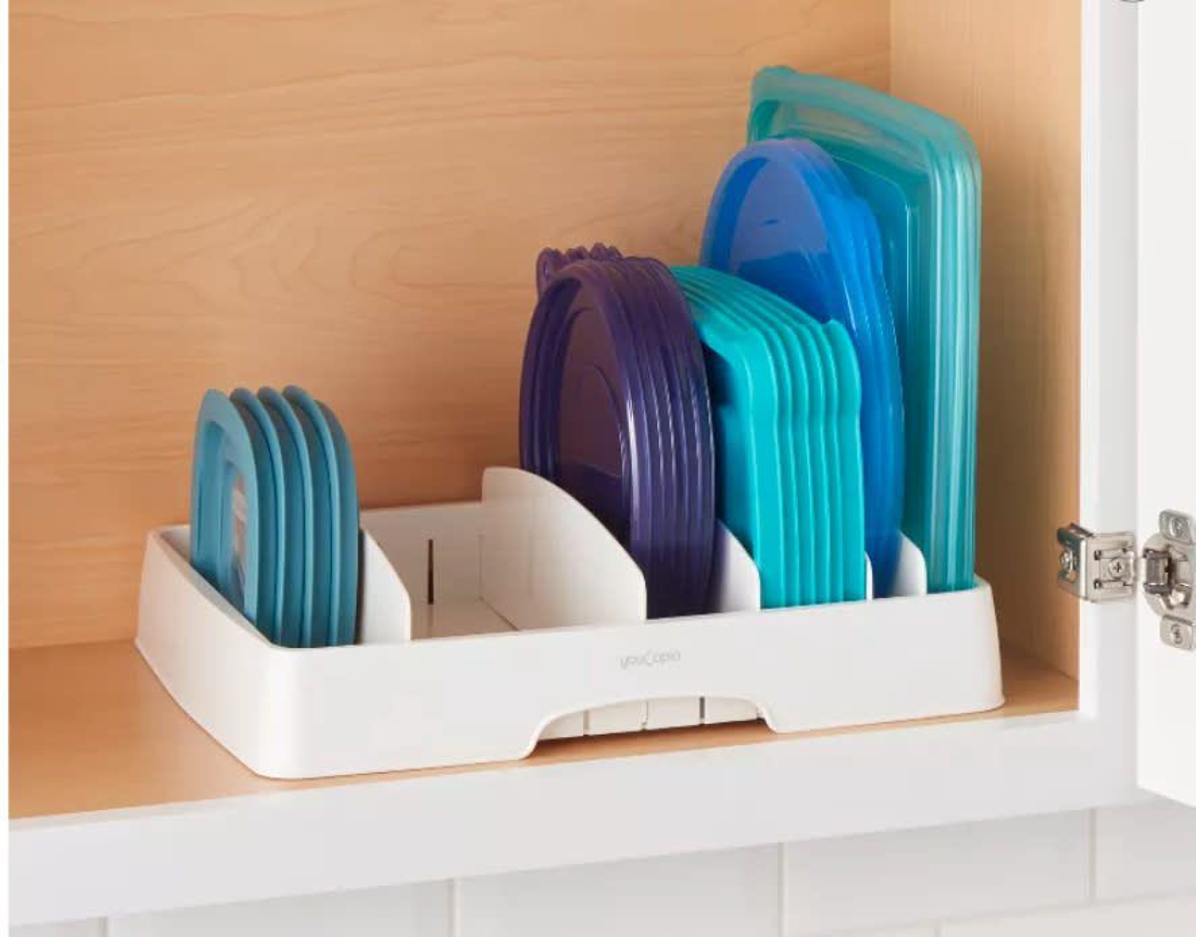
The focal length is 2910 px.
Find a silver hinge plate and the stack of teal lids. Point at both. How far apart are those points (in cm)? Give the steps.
Silver hinge plate: at (1096, 563), depth ≈ 110.8 cm
Stack of teal lids: at (914, 274), depth ≈ 114.0 cm
Gap in the image plane ≈ 13.0 cm
Depth gap = 114.0 − 110.8 = 3.2 cm
Straight-line distance = √(gap in the image plane² + depth gap²) = √(13.0² + 3.2²) = 13.4 cm
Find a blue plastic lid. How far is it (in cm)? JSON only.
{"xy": [824, 285], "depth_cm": 113.8}
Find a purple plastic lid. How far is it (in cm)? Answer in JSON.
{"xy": [625, 415], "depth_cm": 110.6}
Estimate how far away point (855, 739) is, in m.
1.099
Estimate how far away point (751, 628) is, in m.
1.087
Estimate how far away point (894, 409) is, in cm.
111.9
